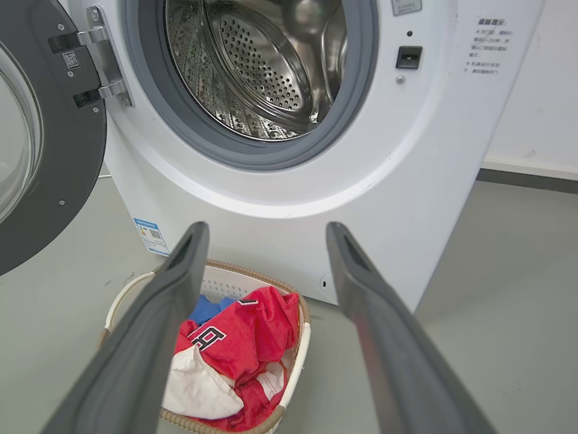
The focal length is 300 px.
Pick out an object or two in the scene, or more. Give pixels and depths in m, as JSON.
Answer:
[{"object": "steel drum", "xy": [264, 67], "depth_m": 0.732}, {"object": "silver hinge", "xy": [98, 63], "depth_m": 0.406}]

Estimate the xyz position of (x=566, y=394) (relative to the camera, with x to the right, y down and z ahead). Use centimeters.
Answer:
(46.5, 29.7, 51.4)

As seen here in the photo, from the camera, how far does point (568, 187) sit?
0.903 metres

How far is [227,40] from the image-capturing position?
0.714 m

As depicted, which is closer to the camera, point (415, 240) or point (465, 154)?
point (465, 154)

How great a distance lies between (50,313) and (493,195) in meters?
1.215

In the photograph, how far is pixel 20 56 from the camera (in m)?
0.317

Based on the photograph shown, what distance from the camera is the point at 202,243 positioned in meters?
0.098

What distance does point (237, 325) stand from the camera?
45.0 cm

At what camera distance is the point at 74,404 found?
52mm

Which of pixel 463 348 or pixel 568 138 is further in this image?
pixel 568 138

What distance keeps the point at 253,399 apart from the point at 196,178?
37.7 cm

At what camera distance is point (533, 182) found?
3.035ft

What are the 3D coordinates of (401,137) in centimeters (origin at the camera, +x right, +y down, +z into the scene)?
(13.3, -9.5, 36.8)

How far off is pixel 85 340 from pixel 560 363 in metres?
0.914

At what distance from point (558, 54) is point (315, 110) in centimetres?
58.4

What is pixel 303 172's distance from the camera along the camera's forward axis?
44.7cm

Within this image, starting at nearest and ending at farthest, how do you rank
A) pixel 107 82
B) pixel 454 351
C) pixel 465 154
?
pixel 465 154, pixel 107 82, pixel 454 351
